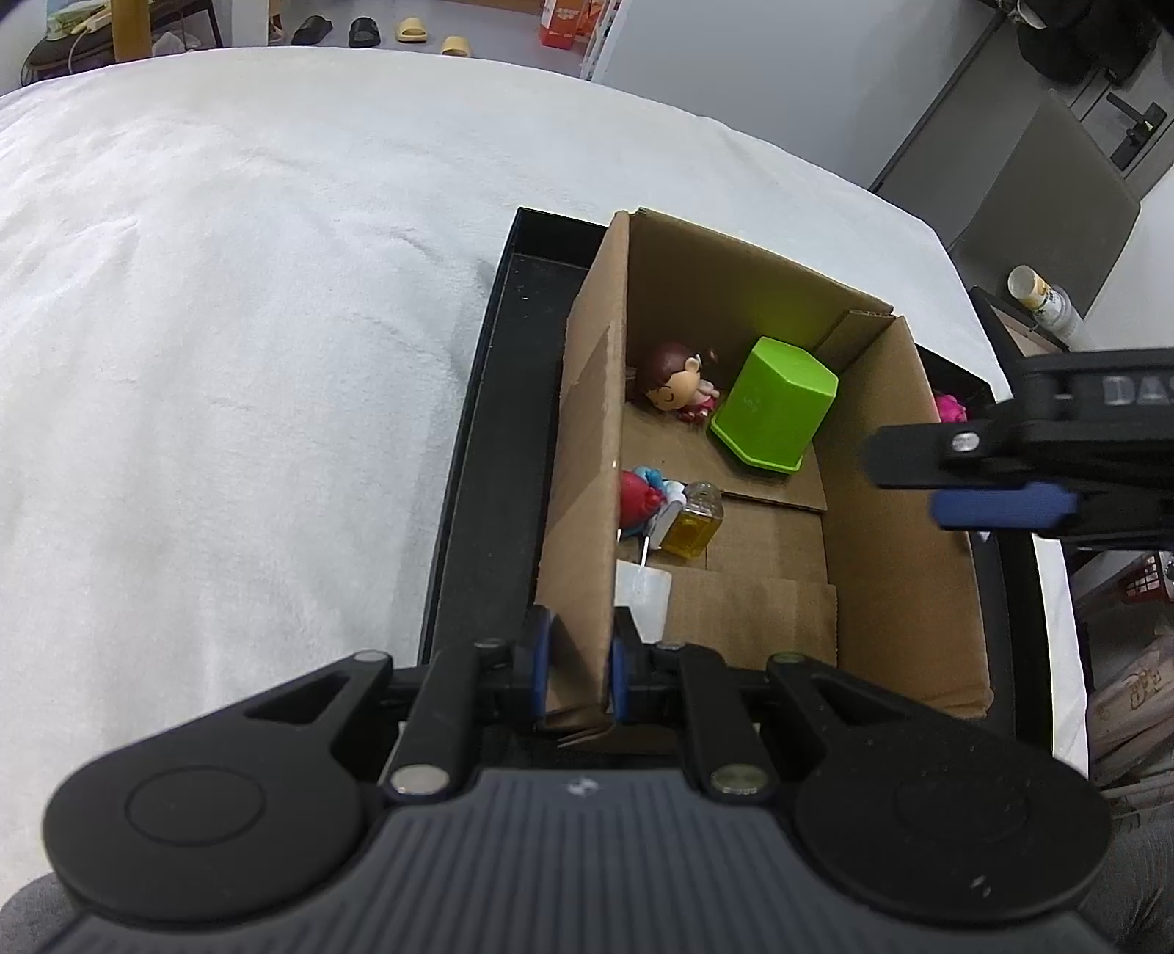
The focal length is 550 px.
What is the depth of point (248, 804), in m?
0.047
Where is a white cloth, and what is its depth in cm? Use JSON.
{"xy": [250, 253], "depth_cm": 25.7}
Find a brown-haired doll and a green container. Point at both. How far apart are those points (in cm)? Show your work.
Brown-haired doll: pixel (670, 379), depth ≈ 24.1 cm
Green container: pixel (776, 405), depth ≈ 23.0 cm
Difference across the image ≈ 4.8 cm
Depth difference = 24.1 − 23.0 = 1.1 cm
Straight-line distance = √(difference across the image² + depth difference²) = √(4.8² + 1.1²) = 4.9 cm
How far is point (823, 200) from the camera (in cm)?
48.3
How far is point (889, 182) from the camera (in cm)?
126.1
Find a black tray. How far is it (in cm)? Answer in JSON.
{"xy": [499, 475], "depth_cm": 23.6}
